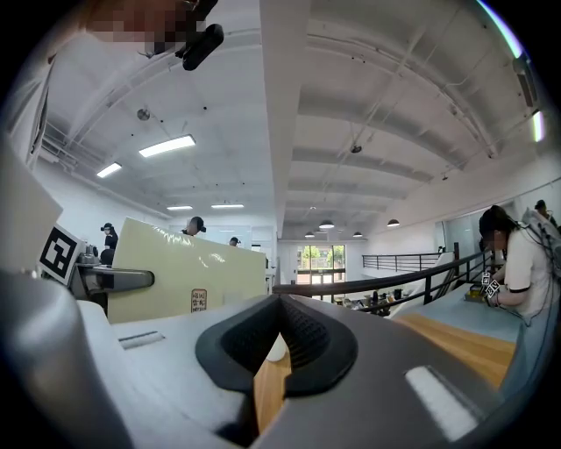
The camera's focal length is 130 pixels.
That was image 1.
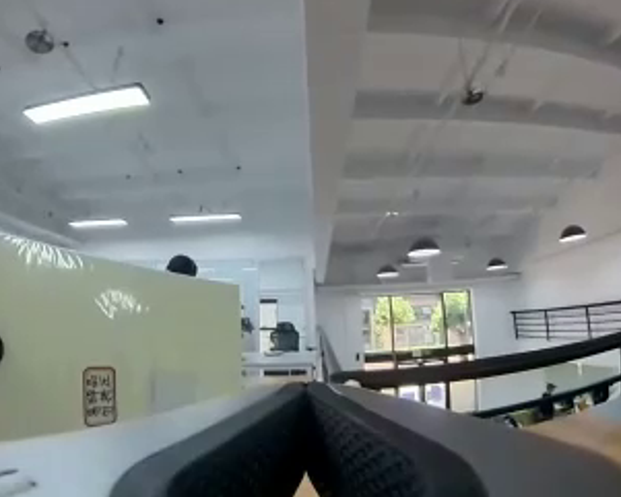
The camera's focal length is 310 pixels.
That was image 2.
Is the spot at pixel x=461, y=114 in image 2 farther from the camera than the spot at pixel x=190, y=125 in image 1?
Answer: Yes
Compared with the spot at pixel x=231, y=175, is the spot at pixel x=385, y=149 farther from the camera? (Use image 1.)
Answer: No
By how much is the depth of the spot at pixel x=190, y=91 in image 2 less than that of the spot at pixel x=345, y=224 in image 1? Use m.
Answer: 3.27 m
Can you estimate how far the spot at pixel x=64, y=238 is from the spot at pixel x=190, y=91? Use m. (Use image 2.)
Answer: 4.43 m
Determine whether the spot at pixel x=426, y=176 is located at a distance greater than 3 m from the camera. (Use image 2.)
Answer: Yes
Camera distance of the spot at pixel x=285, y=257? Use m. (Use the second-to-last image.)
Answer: 6.23 m
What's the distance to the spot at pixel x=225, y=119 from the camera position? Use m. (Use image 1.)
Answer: 2.00 m
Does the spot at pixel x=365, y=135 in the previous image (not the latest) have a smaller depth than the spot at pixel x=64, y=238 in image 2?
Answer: Yes
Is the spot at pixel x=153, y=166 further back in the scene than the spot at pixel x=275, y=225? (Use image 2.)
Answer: No
